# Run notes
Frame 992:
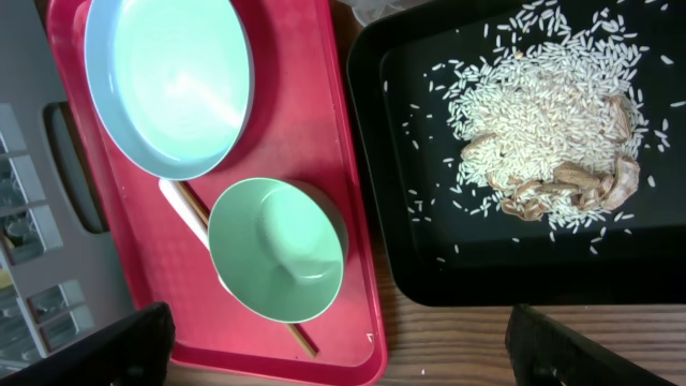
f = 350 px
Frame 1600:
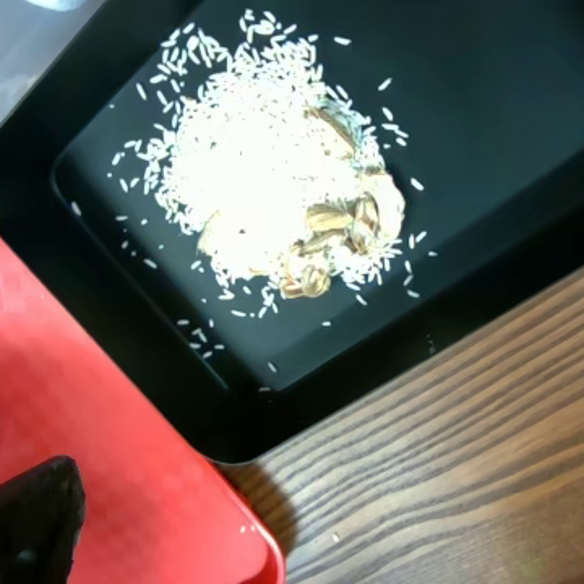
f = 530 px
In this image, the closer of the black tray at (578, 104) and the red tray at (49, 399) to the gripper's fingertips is the black tray.
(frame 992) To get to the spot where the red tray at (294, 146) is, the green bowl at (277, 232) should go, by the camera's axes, 2 centimeters to the right, 7 centimeters up and 2 centimeters back.
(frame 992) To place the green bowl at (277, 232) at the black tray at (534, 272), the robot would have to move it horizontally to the right in the image.
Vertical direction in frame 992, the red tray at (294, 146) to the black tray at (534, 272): down.
